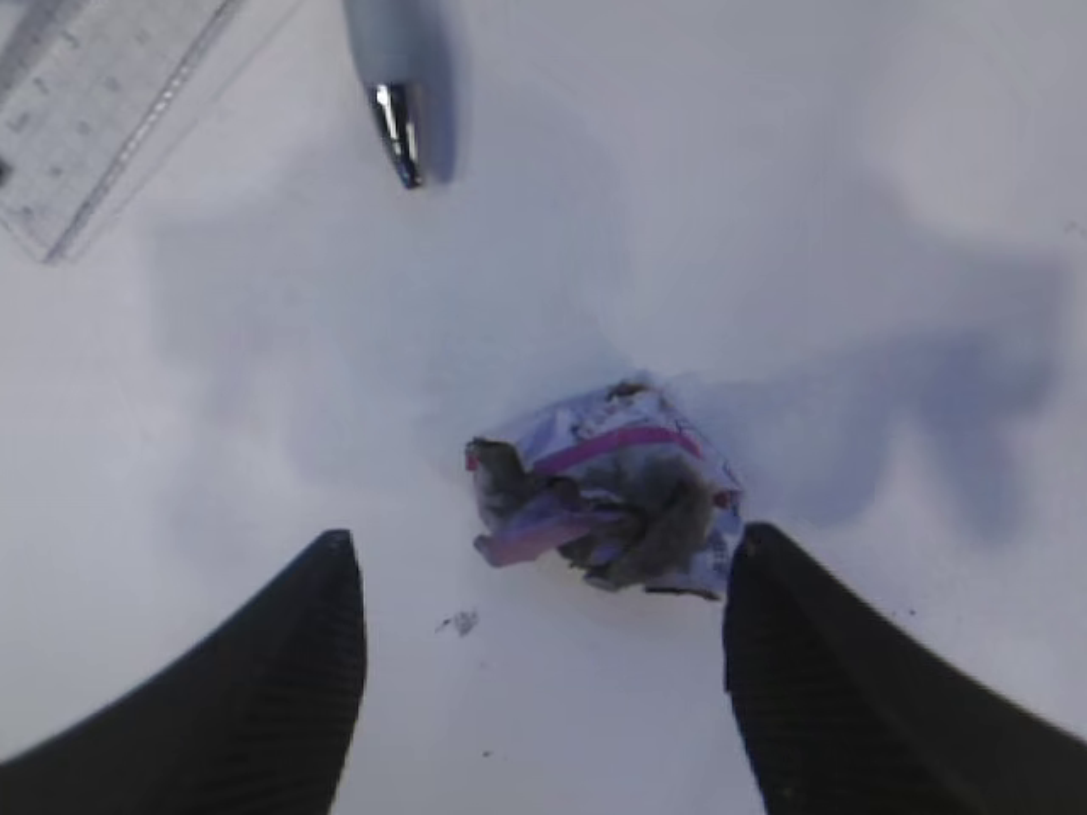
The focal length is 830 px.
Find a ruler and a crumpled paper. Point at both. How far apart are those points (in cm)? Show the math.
Ruler: at (106, 106), depth ~ 14.4 cm
Crumpled paper: at (603, 493), depth ~ 12.7 cm
Gap in the image plane ~ 10.6 cm
Depth gap = 14.4 - 12.7 = 1.7 cm
Straight-line distance = sqrt(gap in the image plane**2 + depth gap**2) = sqrt(10.6**2 + 1.7**2) = 10.7 cm
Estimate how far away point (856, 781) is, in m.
0.076
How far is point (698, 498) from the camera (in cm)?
12.5
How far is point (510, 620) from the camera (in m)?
0.158
